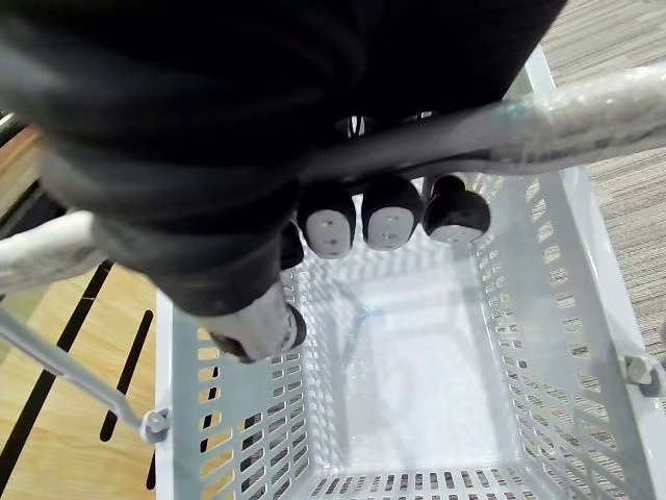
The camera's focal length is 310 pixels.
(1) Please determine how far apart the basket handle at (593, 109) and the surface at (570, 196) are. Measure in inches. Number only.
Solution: 3.6
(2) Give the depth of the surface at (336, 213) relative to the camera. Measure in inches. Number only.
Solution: 3.3
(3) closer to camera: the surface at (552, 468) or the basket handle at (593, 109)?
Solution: basket handle at (593, 109)
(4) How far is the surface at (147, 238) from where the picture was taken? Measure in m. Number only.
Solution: 0.054
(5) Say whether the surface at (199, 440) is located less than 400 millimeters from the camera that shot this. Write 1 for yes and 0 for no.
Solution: 1
